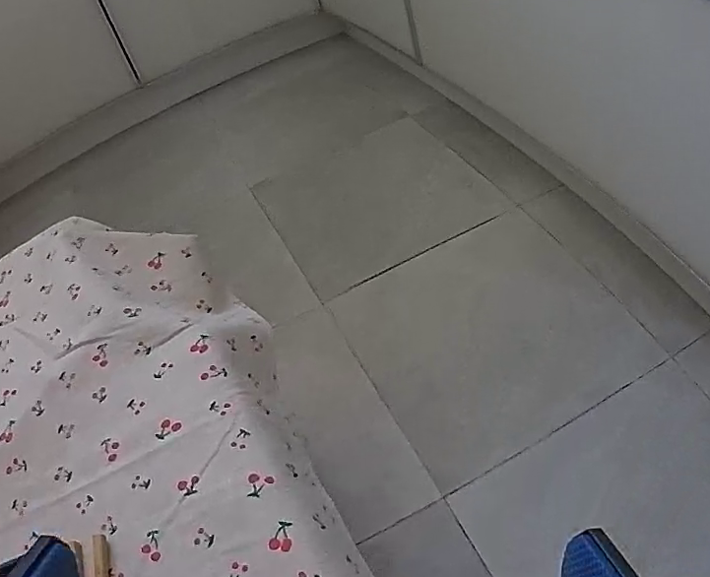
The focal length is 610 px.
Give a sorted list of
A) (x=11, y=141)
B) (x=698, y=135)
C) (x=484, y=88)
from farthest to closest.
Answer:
(x=11, y=141), (x=484, y=88), (x=698, y=135)

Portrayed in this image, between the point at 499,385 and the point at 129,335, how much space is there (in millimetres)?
386

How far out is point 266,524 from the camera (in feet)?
0.965

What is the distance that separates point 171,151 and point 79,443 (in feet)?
2.763

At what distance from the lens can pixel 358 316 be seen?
72.5 cm

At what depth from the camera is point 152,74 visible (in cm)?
112.1

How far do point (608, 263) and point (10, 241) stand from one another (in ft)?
3.381

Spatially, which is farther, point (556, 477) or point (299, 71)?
point (299, 71)

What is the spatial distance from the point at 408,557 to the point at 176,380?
0.949 feet

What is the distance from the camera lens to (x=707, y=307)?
600 millimetres

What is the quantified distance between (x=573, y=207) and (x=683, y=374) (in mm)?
284

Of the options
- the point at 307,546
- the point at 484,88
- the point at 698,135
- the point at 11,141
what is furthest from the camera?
the point at 11,141

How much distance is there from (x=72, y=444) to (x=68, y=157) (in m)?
0.964

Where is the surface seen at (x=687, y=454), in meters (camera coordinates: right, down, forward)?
(0.334, 0.153, 0.523)

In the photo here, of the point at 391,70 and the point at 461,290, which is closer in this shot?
the point at 461,290

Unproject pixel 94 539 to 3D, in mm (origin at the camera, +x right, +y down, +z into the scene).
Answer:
(-148, 138, 299)

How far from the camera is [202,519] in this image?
0.993ft

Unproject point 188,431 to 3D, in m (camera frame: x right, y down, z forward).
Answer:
(-0.099, 0.084, 0.344)

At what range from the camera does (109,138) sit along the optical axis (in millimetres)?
1166

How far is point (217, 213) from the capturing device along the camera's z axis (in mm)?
926

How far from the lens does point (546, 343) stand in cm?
64.5

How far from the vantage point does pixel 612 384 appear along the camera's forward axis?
1.947 feet

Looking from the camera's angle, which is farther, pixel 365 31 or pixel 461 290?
pixel 365 31
